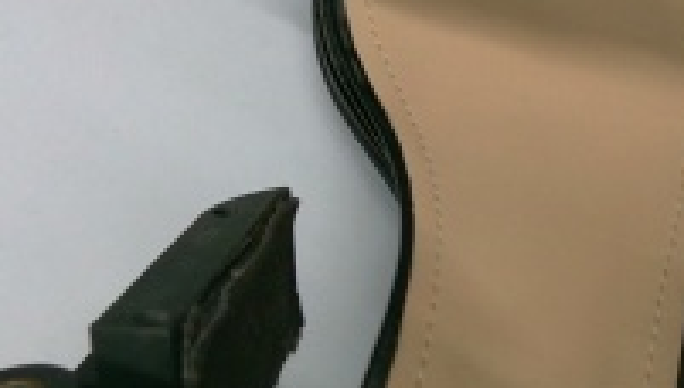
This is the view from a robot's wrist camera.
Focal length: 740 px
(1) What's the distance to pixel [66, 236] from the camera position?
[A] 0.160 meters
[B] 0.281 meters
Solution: A
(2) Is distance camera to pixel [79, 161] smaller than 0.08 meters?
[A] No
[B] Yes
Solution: A
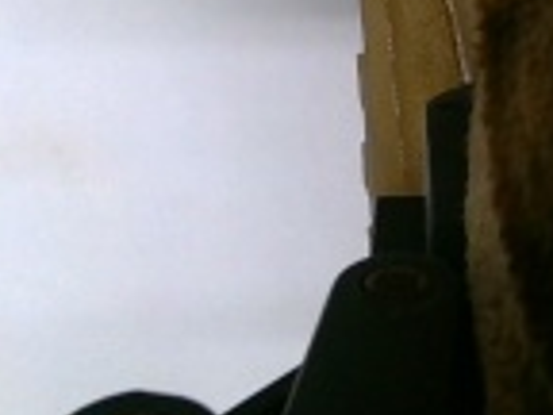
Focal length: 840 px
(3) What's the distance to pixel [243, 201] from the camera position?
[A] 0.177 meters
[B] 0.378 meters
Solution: B
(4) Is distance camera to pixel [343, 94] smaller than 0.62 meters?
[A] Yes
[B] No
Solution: A
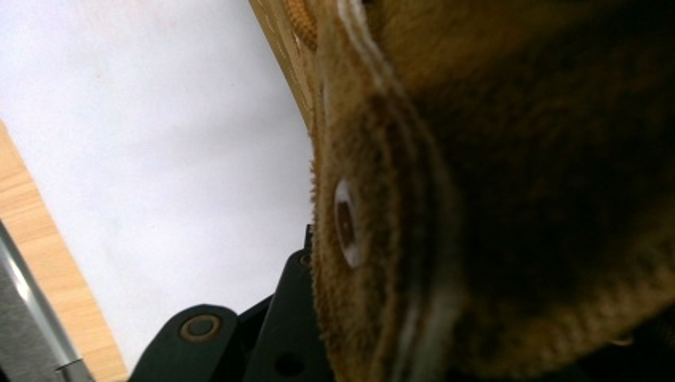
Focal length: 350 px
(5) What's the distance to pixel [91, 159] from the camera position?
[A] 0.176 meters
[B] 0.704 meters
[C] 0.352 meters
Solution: A
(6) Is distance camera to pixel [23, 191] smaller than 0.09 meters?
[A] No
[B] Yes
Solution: A
